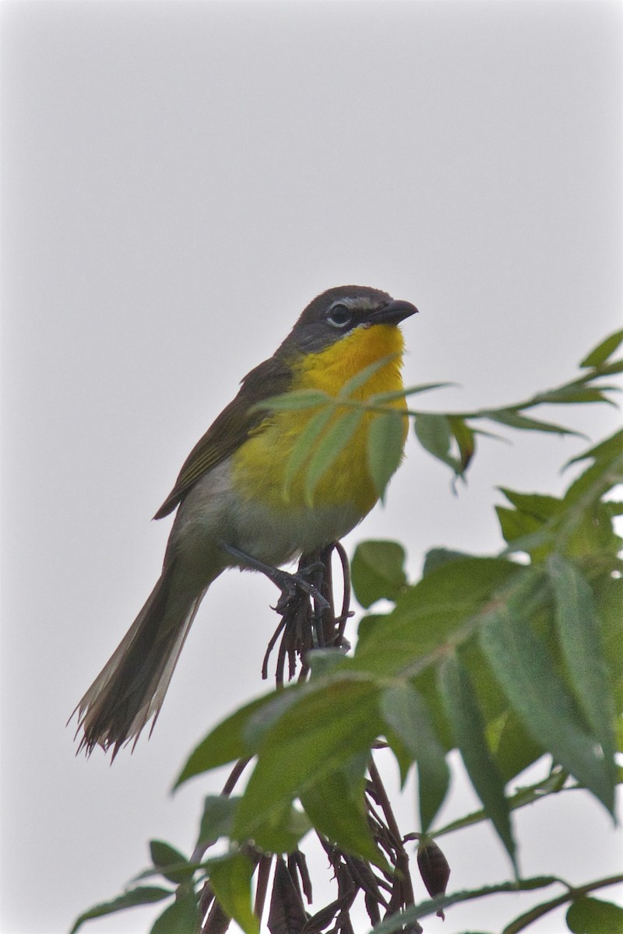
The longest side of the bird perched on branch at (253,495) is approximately 165mm.
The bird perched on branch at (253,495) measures 50mm across.
